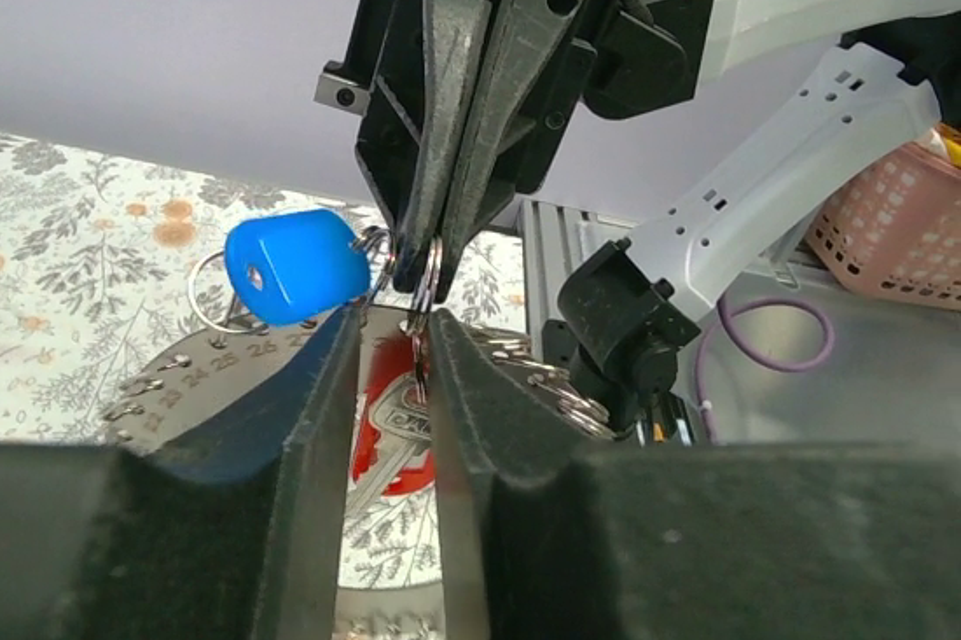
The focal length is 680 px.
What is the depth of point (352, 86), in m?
0.214
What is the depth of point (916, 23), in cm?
38.4
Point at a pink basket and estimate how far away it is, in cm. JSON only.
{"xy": [884, 233], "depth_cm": 70.9}
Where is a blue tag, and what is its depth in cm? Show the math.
Pixel: (294, 268)
Edge pixels: (233, 284), (349, 245)
Apparent size = √((349 - 233)² + (284 - 245)²) = 122 px
Real size ≈ 2.4 cm
Depth = focal length × real size / apparent size = 680 × 2.4 / 122 = 13.4 cm
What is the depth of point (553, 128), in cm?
20.7
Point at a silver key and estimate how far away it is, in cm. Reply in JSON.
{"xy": [395, 413], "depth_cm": 15.6}
